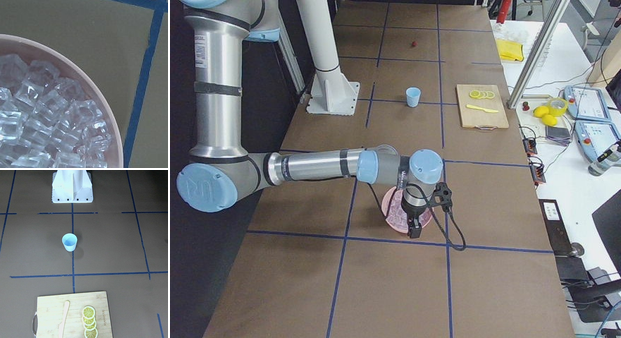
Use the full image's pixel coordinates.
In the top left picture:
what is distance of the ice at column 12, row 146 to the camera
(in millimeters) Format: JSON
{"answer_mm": 294}

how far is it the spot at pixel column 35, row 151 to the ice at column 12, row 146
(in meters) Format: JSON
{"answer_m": 0.020}

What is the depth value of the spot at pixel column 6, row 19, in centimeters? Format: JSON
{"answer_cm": 35.0}

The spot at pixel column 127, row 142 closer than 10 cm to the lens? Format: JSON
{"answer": false}

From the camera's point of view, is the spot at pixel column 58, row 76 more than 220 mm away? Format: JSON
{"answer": true}

